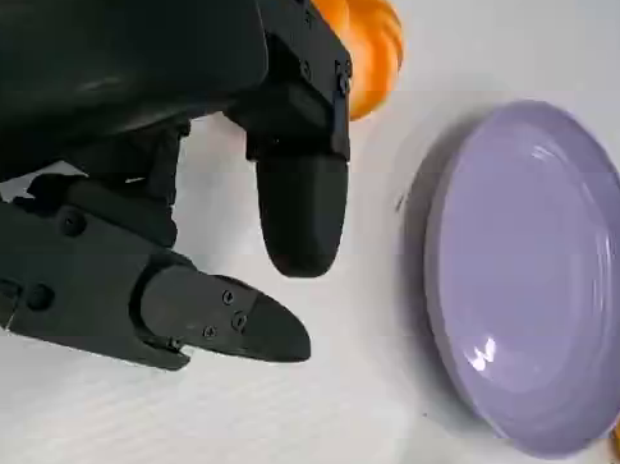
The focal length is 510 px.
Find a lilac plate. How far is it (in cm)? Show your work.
Location: (537, 274)
Edges: (536, 102), (536, 455)
Size in pixels = 455 - 102 = 353 px
Actual size ≈ 19.4 cm
Depth = focal length × actual size / size in pixels = 510 × 19.4 / 353 = 28.0 cm
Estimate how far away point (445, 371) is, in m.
0.264
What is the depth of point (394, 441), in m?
0.244
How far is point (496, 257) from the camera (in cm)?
28.8
